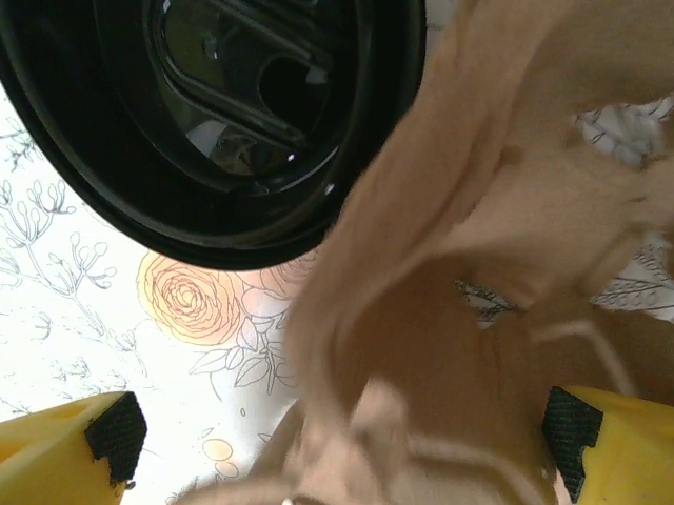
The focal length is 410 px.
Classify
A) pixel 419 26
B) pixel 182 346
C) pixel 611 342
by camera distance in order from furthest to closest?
1. pixel 182 346
2. pixel 611 342
3. pixel 419 26

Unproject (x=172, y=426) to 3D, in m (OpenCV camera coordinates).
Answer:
(-0.065, 0.068, 0.159)

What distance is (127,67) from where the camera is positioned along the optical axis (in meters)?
0.098

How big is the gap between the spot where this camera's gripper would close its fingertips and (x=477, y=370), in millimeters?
37

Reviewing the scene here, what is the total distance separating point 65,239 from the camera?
138 mm

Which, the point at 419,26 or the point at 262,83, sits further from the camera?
the point at 262,83

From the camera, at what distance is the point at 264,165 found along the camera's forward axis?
0.323ft

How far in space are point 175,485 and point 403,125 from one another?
176 mm

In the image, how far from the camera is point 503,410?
0.101 meters

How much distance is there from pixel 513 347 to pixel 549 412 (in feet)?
0.071

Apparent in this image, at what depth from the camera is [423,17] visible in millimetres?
61

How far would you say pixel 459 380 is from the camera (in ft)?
0.336

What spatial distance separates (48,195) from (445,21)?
0.131m

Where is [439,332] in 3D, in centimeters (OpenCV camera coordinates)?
(2.6, 2.1, 10.6)

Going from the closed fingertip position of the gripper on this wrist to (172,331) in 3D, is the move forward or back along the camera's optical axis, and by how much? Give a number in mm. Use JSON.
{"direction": "forward", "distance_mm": 49}

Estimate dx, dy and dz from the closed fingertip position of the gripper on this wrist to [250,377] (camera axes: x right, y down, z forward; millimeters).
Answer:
(-32, 8, 49)

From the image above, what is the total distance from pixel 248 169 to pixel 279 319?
0.170ft

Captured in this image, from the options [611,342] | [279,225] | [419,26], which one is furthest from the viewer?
[611,342]

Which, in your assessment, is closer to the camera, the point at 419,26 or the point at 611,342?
the point at 419,26

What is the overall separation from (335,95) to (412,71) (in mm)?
20

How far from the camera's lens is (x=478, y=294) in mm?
115

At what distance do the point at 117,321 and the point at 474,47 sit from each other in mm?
141

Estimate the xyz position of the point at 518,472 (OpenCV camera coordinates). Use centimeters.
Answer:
(4.0, 4.9, 9.0)

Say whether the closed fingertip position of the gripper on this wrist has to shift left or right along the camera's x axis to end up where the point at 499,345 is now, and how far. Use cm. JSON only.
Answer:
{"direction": "right", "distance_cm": 4.3}

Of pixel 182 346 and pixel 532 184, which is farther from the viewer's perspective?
pixel 182 346

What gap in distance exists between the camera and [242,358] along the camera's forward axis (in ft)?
0.459

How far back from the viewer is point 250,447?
0.154 m
